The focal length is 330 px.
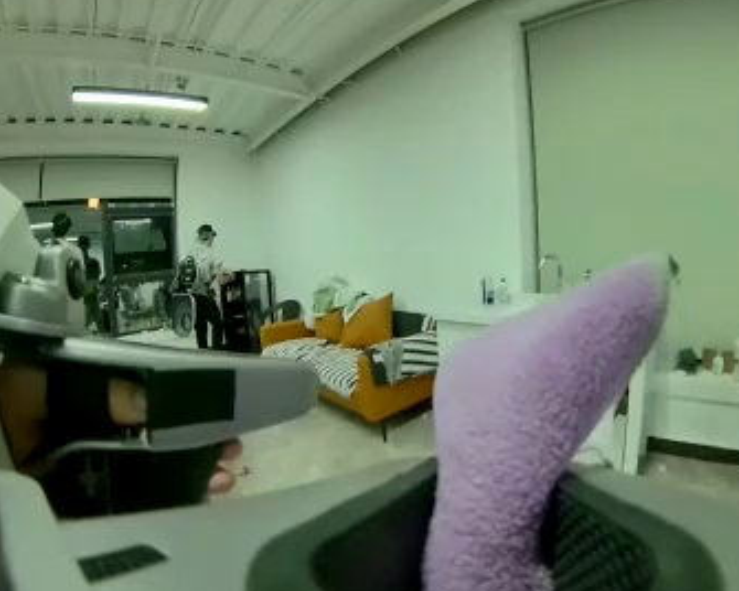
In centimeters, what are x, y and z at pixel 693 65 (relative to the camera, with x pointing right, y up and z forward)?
(145.3, 118.3, 89.2)

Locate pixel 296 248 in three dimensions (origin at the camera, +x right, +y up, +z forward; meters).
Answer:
(-0.796, 0.505, 3.763)

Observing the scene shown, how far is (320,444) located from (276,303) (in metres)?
2.668

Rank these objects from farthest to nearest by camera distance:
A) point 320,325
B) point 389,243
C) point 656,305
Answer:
point 320,325 > point 389,243 > point 656,305

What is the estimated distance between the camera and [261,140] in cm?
417.9

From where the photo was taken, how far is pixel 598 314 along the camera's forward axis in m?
0.084

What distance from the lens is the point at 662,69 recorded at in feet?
3.349

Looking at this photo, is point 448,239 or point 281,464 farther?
point 448,239

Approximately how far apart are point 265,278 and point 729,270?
456.6 cm

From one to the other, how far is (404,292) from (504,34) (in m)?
1.844

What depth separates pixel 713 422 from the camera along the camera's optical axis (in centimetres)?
90.3

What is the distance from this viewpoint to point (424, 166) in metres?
2.167

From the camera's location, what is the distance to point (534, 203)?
1.720 metres

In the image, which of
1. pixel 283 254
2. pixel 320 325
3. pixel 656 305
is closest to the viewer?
pixel 656 305

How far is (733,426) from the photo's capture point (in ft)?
2.708

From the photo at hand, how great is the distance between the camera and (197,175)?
4.245 meters

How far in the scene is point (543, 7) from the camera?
140.5 cm

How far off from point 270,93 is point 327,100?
74.5 centimetres

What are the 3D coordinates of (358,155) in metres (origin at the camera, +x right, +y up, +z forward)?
(-0.135, 1.156, 2.742)

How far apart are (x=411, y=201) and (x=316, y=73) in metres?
1.754

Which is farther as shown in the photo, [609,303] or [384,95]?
[384,95]

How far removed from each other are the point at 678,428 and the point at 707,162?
133.2 cm

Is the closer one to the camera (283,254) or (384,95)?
(384,95)
